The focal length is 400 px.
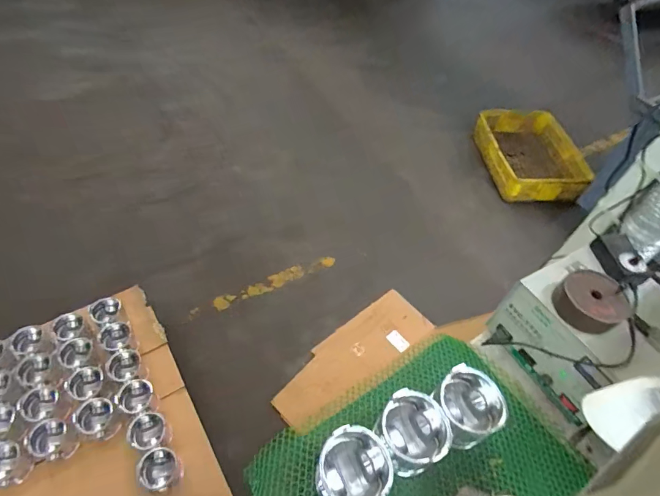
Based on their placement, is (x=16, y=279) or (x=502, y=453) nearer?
(x=502, y=453)

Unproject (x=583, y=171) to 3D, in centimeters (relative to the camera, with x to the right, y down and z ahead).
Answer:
(148.9, -44.8, 244.2)

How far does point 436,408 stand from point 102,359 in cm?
98.1

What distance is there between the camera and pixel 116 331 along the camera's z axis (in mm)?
1166

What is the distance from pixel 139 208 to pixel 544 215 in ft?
6.858

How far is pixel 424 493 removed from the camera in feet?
1.806

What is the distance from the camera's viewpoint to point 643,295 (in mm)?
637

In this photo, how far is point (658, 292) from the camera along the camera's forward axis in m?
0.649

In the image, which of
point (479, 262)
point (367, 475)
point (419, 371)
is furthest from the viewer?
point (479, 262)

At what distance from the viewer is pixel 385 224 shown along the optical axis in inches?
80.73

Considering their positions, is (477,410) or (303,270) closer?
(477,410)

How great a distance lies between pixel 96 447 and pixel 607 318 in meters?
1.218

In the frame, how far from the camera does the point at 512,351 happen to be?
28.26 inches

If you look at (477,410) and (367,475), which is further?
(477,410)

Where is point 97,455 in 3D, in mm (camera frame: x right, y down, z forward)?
(-635, 563, 1050)

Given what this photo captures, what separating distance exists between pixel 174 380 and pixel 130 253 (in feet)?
2.494

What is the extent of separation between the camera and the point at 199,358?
152.1 cm

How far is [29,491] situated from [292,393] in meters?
0.773

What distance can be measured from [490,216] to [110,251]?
6.493 feet

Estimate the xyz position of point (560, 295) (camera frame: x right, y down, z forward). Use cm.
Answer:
(34.5, 7.2, 61.6)

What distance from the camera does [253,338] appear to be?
1602mm

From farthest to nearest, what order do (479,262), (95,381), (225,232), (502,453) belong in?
1. (479,262)
2. (225,232)
3. (95,381)
4. (502,453)

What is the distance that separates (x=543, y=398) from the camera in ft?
2.229
